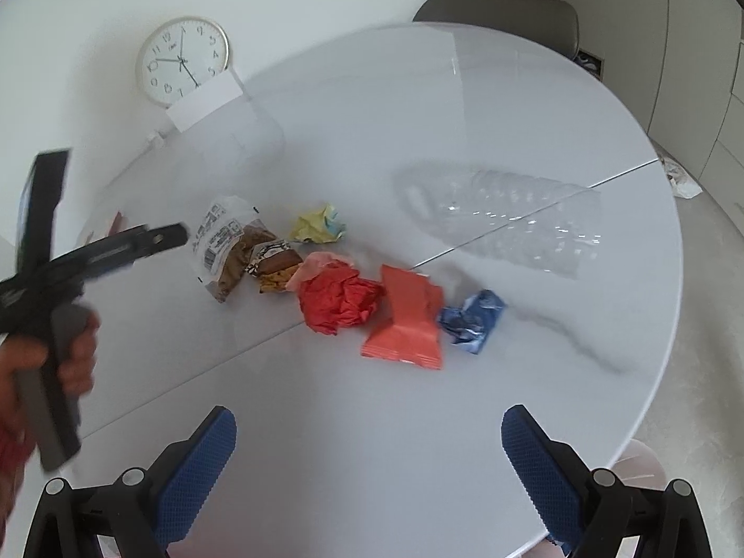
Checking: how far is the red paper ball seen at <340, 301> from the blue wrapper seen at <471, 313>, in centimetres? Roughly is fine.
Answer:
9
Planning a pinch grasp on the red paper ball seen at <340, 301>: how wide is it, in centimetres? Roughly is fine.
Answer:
6
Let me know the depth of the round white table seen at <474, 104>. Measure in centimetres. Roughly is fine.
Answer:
35
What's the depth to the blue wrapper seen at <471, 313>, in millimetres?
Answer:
208
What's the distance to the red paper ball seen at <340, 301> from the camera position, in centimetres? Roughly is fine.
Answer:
23
